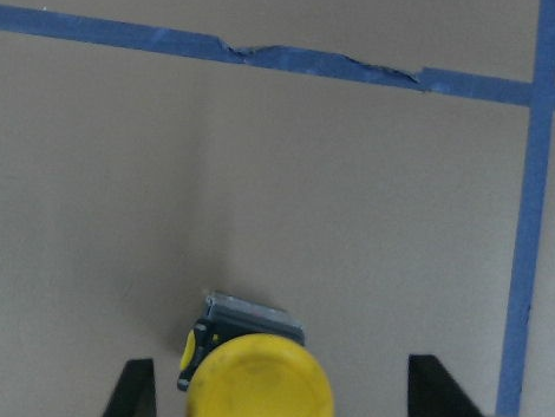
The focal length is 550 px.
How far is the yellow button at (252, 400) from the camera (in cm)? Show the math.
Real span ~ 3.9 cm
Opposite edges: (188, 400), (332, 400)
Apparent span = 332 - 188 = 144 px
Depth = focal length * real span / apparent span = 550 * 3.9 / 144 = 14.9 cm
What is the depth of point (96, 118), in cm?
21.1
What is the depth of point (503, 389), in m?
0.22
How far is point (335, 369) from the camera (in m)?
0.22
